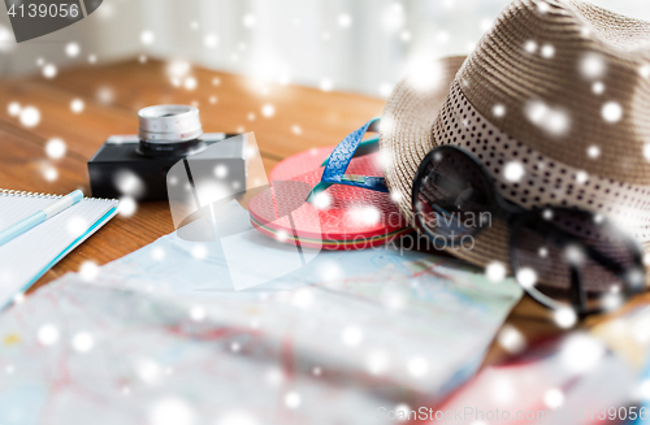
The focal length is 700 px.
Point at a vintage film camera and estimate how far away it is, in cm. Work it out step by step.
Location: (163, 154)
Edge pixels: (89, 170), (245, 138)
Span in the image = sqrt((245 - 89)**2 + (170 - 138)**2) = 159 px
True span ~ 11.8 cm
Distance from the camera = focal length * true span / span in the image = 700 * 11.8 / 159 = 51.9 cm
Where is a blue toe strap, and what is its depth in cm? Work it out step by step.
Location: (345, 159)
Edge pixels: (310, 200), (378, 118)
Span in the image = sqrt((378 - 310)**2 + (200 - 118)**2) = 107 px
True span ~ 7.6 cm
Distance from the camera = focal length * true span / span in the image = 700 * 7.6 / 107 = 49.7 cm
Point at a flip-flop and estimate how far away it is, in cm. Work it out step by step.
Location: (330, 198)
Edge pixels: (248, 208), (388, 193)
Span in the image = sqrt((388 - 248)**2 + (208 - 193)**2) = 141 px
True span ~ 9.7 cm
Distance from the camera = focal length * true span / span in the image = 700 * 9.7 / 141 = 48.2 cm
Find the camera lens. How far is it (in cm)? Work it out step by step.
Location: (169, 130)
Edge pixels: (138, 131), (202, 130)
Span in the image = sqrt((202 - 138)**2 + (131 - 130)**2) = 64 px
True span ~ 4.7 cm
Distance from the camera = focal length * true span / span in the image = 700 * 4.7 / 64 = 51.4 cm
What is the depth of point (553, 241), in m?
0.402
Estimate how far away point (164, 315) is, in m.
0.391
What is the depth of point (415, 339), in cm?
37.1
